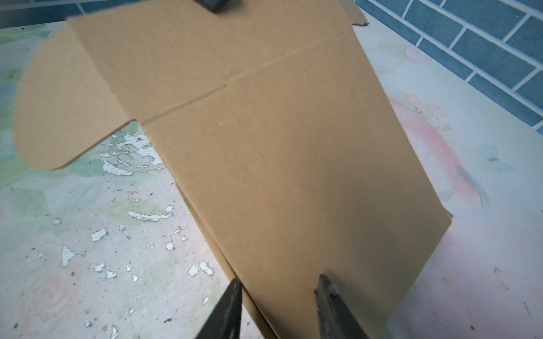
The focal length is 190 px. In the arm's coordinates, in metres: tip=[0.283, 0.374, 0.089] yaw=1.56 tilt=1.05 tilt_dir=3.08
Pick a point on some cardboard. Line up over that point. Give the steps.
Cardboard: at (249, 89)
Going straight down, the gripper lands at: (275, 284)
Gap right in the picture ~ -0.018 m
Gap up in the picture ~ 0.082 m
Picture right, in the arm's axes = (cos(yaw), sin(yaw)) = (cos(1.56), sin(1.56)) = (0.011, 1.000)
Picture up, in the arm's axes = (-sin(yaw), cos(yaw)) = (-1.000, 0.011)
Move = gap right * picture right + gap up * picture up = -0.018 * (0.011, 1.000) + 0.082 * (-1.000, 0.011) = (-0.082, -0.017) m
Target = tip + move = (0.283, 0.374) + (-0.082, -0.017) = (0.201, 0.357) m
Distance to move = sqrt((-0.082)**2 + (-0.017)**2) = 0.084 m
Already lined up (within 0.02 m)? 0.084 >= 0.02, so no
